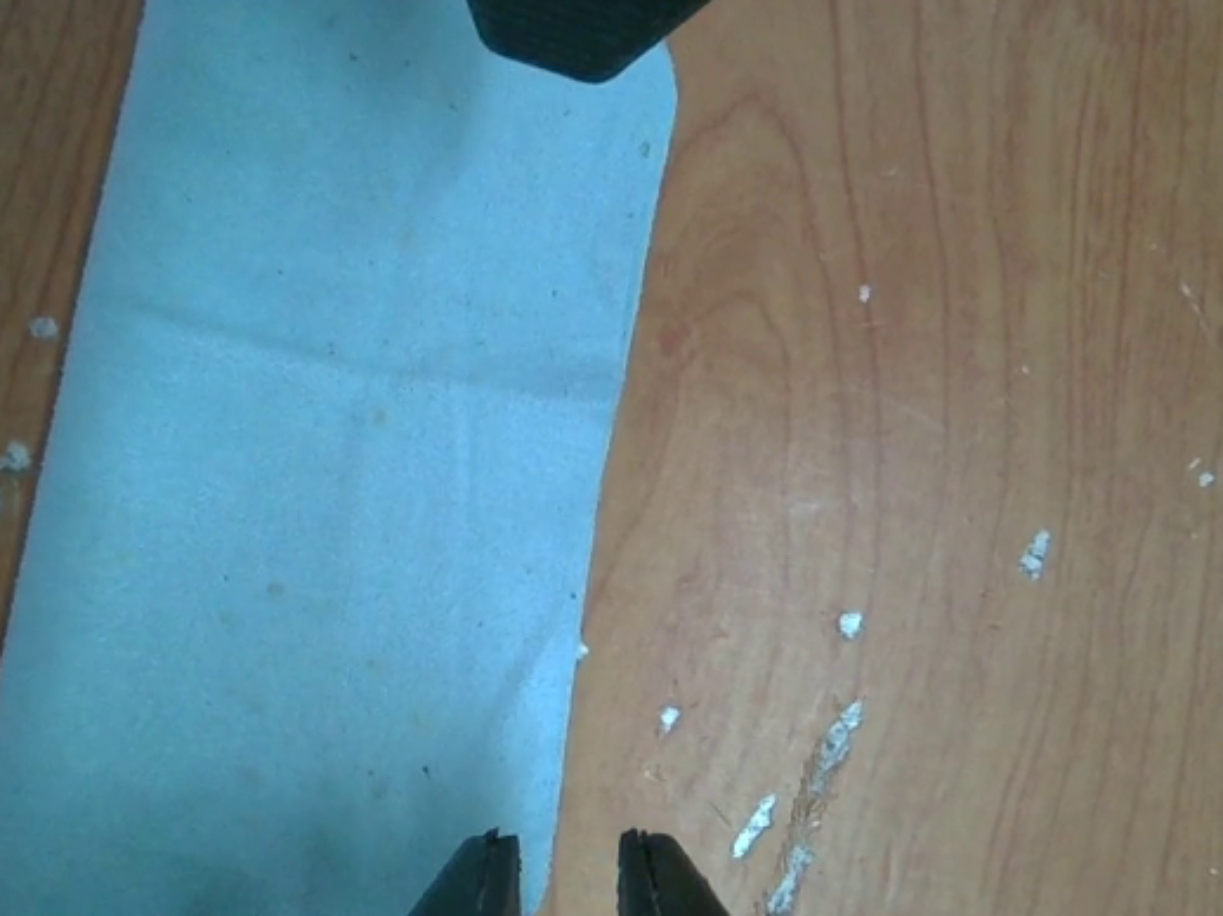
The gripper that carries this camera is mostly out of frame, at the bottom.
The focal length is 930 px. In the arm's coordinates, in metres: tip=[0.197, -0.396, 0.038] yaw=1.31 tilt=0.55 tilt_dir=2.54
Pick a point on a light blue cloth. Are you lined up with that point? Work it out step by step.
Light blue cloth: pixel (289, 671)
Going straight down, the gripper lands at: (528, 836)
Gap right in the picture ≈ -0.032 m
Gap up in the picture ≈ 0.022 m
Picture right, in the arm's axes = (cos(yaw), sin(yaw)) = (cos(1.31), sin(1.31)) = (0.258, 0.966)
Picture up, in the arm's axes = (-sin(yaw), cos(yaw)) = (-0.966, 0.258)
Move = gap right × picture right + gap up × picture up = -0.032 × (0.258, 0.966) + 0.022 × (-0.966, 0.258) = (-0.030, -0.025) m
Target = tip + move = (0.197, -0.396) + (-0.030, -0.025) = (0.167, -0.421) m
Distance to move = √((-0.030)² + (-0.025)²) = 0.039 m
Lined up (within 0.02 m)? 0.039 ≥ 0.02, so no
